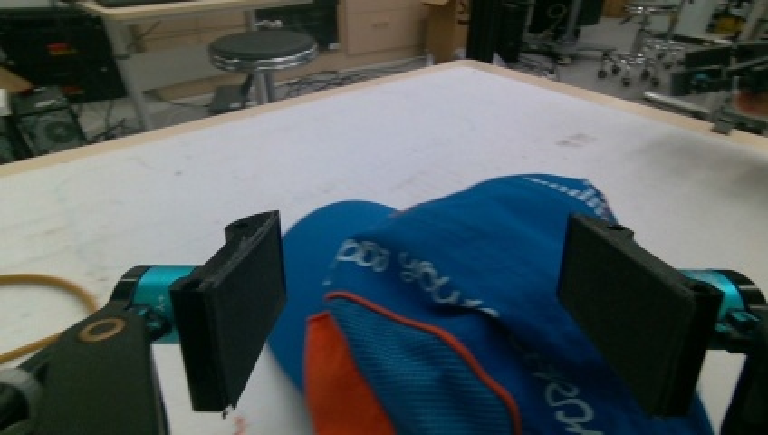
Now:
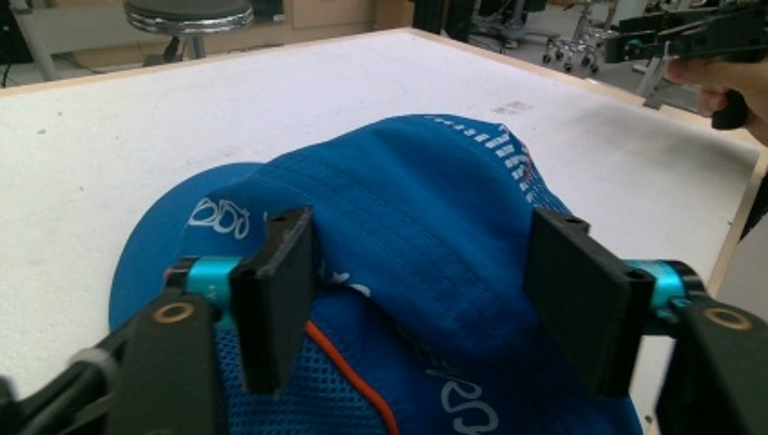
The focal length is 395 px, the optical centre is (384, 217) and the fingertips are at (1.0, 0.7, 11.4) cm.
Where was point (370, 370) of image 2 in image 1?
[496, 371]
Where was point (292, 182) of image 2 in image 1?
[429, 232]
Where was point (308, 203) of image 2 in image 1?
[444, 249]
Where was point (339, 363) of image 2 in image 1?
[474, 366]
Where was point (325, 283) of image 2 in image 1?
[454, 307]
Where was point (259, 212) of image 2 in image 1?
[398, 252]
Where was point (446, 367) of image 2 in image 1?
[551, 371]
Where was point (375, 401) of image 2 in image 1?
[502, 394]
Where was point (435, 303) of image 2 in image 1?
[546, 324]
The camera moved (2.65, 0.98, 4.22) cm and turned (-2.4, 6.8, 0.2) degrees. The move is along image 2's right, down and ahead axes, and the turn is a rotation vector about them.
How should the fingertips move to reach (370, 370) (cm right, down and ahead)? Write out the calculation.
In image 1: (496, 371)
Lens distortion: small
Corrected for the turn = (496, 371) rotated by (2.4, -6.8, -0.2) degrees = (446, 348)
Parallax in x = 446 − 370 = 76 px
Pixels from centre = 446 − 384 = 62 px
Depth = (focal length × move right − pixels from centre × move ahead) / parallax = (395 × 2.65 − 62 × 4.22) / 76 = (1046.75 − 261.64) / 76 = 785.11 / 76 = 10.3 cm
Right of the camera = (x − centre x) × depth / focal length = (370 − 384) × 10.3 / 395 = -0.4 cm
Down from the camera = (y − centre y) × depth / focal length = (370 − 217) × 10.3 / 395 = 4.0 cm
Offset = (right, down, depth) − fingertips = (-0.4, 4.0, 10.3) − (1.0, 0.7, 11.4) = (-1.4, 3.3, -1.1) cm
If I closed now, would that point be between the fingertips? no
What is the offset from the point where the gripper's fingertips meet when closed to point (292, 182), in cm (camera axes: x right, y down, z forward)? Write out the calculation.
In image 1: (429, 232)
Lens distortion: small
Corrected for the turn = (429, 232) rotated by (2.4, -6.8, -0.2) degrees = (382, 215)
Parallax in x = 382 − 292 = 90 px
Pixels from centre = 382 − 384 = -2 px
Depth = (focal length × move right − pixels from centre × move ahead) / parallax = (395 × 2.65 − (-2) × 4.22) / 90 = (1046.75 − (-8.44)) / 90 = 1055.19 / 90 = 11.7 cm
Right of the camera = (x − centre x) × depth / focal length = (292 − 384) × 11.7 / 395 = -2.7 cm
Down from the camera = (y − centre y) × depth / focal length = (182 − 217) × 11.7 / 395 = -1.0 cm
Offset = (right, down, depth) − fingertips = (-2.7, -1.0, 11.7) − (1.0, 0.7, 11.4) = (-3.7, -1.7, 0.3) cm
If I closed now, would that point be between the fingertips? maybe
